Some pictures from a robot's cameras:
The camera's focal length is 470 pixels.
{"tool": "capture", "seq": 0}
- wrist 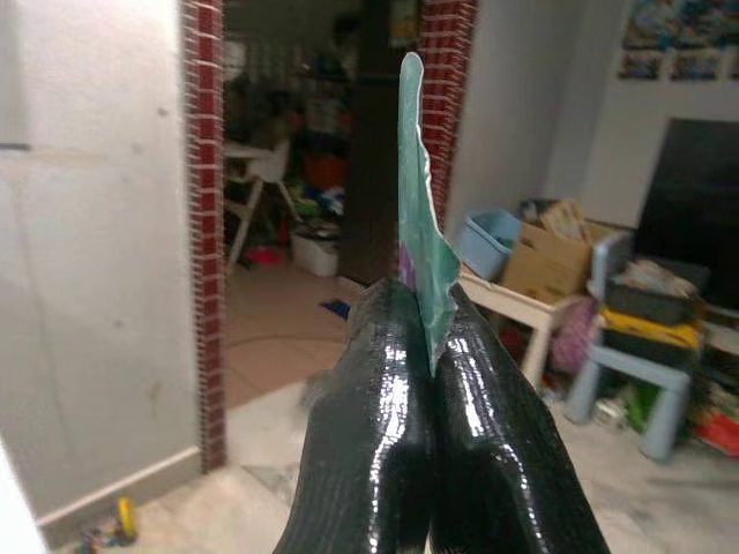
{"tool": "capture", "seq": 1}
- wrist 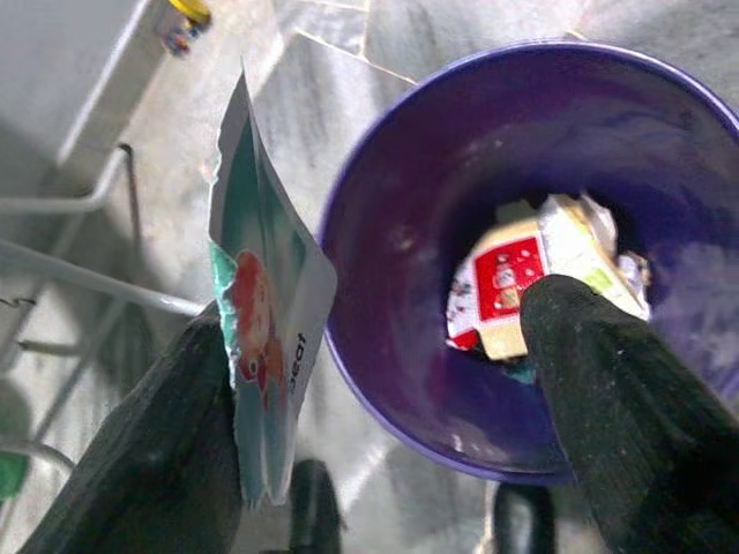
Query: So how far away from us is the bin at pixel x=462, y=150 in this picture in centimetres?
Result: 41.4
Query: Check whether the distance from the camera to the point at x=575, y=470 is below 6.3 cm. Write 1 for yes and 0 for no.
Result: 0
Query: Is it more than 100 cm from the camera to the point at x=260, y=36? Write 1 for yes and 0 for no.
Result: 0
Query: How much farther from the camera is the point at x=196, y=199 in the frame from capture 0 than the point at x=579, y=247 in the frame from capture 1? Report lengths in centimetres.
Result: 53.4
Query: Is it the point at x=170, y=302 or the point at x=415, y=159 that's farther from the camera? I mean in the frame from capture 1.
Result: point at x=170, y=302
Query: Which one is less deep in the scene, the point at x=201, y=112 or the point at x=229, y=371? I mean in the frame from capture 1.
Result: point at x=229, y=371
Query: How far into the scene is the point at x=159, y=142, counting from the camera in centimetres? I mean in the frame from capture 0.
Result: 92.6
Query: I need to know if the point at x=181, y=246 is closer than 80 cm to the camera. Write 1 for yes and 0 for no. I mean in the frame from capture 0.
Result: 0
